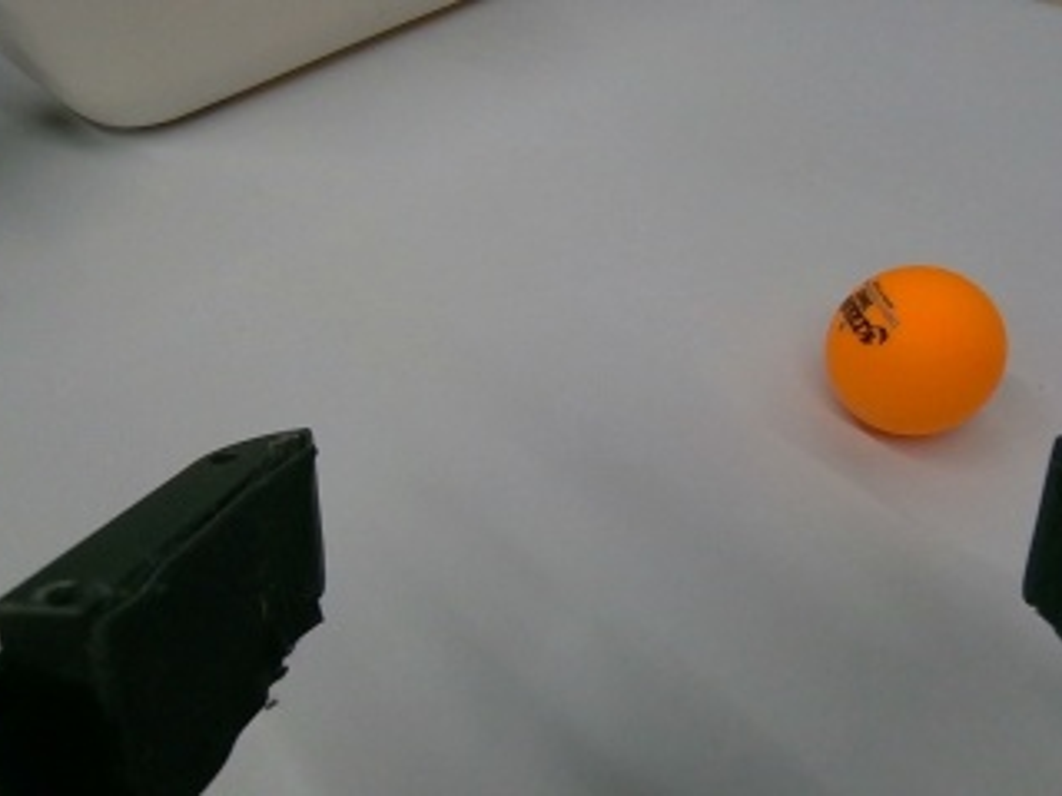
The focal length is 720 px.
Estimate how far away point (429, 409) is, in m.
0.193
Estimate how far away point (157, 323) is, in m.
0.223
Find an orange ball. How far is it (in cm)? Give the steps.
Location: (914, 339)
Edges: (828, 349), (1007, 349)
Size in pixels = 1007 - 828 = 179 px
Actual size ≈ 3.8 cm
Distance from the camera = focal length × actual size / size in pixels = 720 × 3.8 / 179 = 15.3 cm
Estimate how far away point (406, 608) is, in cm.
15.6
